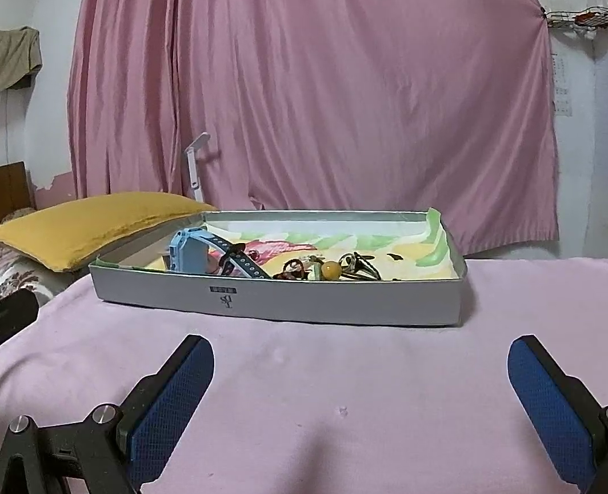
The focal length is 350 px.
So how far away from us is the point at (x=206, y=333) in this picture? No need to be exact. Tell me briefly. Maybe 0.26 m.
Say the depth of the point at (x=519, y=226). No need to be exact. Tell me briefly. Estimated at 1.25 m.
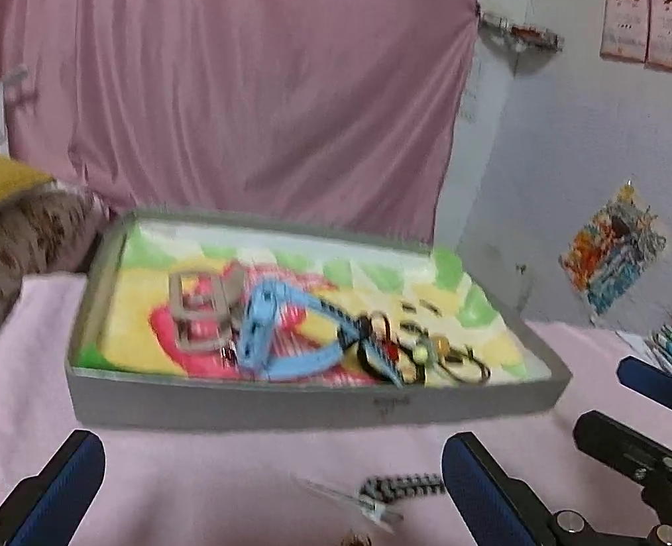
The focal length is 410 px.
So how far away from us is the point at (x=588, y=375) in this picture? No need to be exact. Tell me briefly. Maybe 0.38 m.
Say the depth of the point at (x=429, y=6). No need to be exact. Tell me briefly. Estimated at 1.16 m.
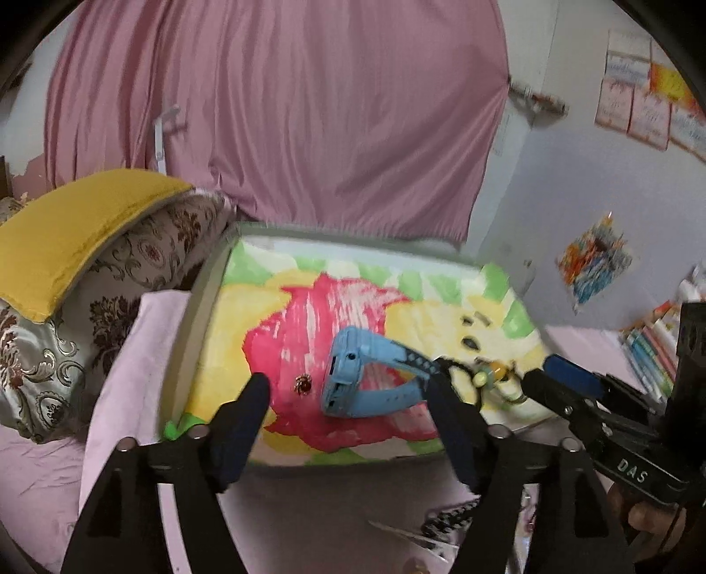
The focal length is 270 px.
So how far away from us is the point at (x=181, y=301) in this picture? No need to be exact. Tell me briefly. Maybe 0.21 m.
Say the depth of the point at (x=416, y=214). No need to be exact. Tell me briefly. Estimated at 1.26 m.
